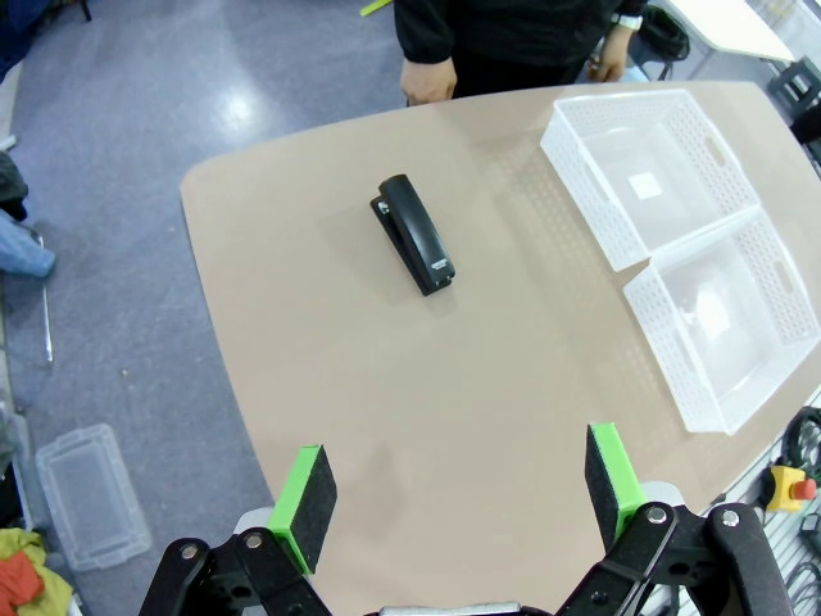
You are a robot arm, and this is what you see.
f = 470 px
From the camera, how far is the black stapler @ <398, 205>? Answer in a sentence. The black stapler @ <398, 205> lies at roughly 43.6 cm from the camera.
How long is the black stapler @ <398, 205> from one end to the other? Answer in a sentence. The true length of the black stapler @ <398, 205>, not its pixel size, is 11.7 cm.
